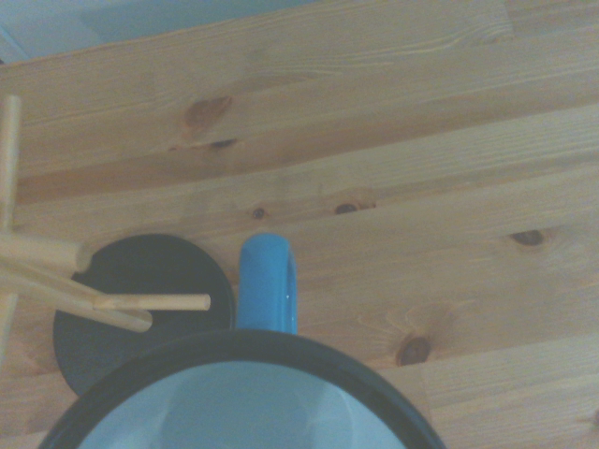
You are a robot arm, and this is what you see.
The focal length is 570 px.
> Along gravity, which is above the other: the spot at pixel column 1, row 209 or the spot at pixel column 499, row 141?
the spot at pixel column 1, row 209
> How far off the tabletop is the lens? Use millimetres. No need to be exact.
489 mm
